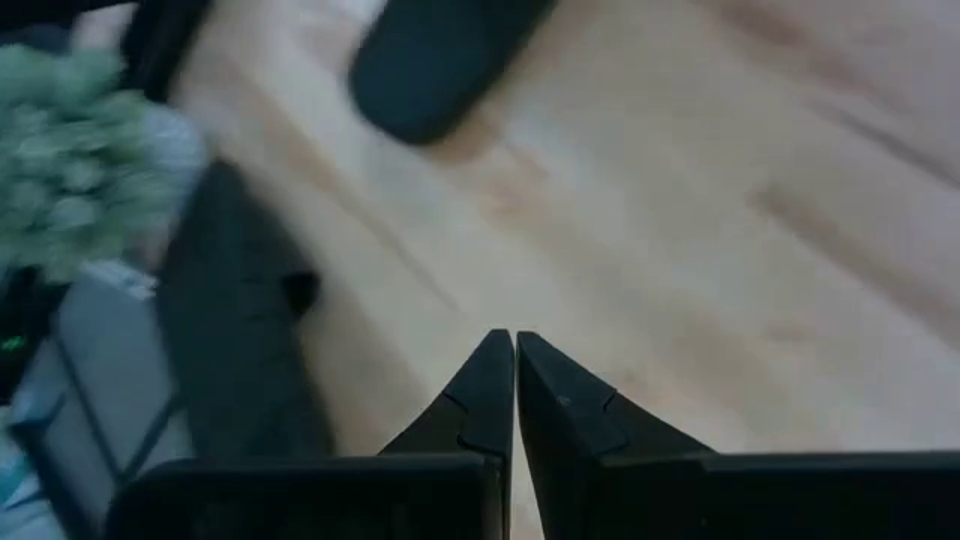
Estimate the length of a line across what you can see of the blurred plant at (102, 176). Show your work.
Real span ≈ 13.3 cm
Endpoints: (102, 50), (102, 258)
Apparent span = 258 - 50 = 208 px
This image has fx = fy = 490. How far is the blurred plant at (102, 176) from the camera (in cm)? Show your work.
Depth = focal length · real span / apparent span = 490 · 13.3 / 208 = 31.3 cm
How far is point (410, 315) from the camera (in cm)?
28.3
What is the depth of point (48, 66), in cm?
28.5
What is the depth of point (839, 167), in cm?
19.1
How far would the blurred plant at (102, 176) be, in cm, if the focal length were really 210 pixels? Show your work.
Depth = focal length · real span / apparent span = 210 · 13.3 / 208 = 13.4 cm
